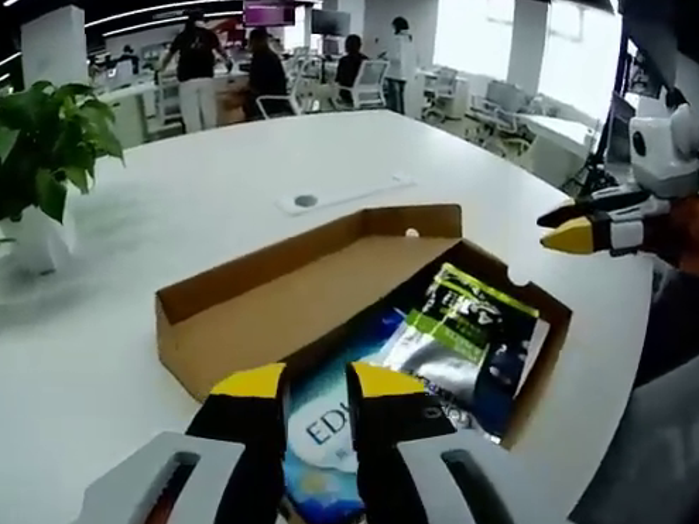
more distant of the spot at 191,4 / the spot at 528,182:
The spot at 191,4
depth at the shoe box at 284,308:
0.26 m
camera-to-spot at 418,17 distance:
4.44 m
Distance (the spot at 418,17, the shoe box at 284,308):
6.64 m
range to the spot at 113,86:
2.97 m
est. distance the spot at 446,0 to the spot at 528,182:
5.92 m
the spot at 239,78 observed depth:
2.33 m
